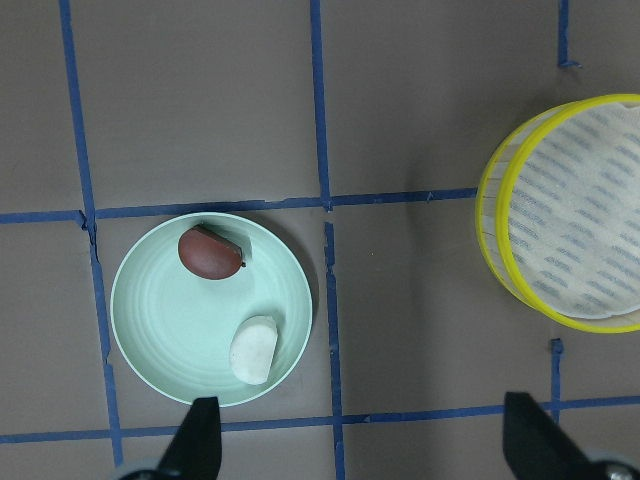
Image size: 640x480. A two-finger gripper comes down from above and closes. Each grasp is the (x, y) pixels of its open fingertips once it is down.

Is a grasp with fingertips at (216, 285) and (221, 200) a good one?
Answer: Yes

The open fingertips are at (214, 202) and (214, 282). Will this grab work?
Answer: Yes

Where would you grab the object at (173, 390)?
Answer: [[177, 209], [220, 285]]

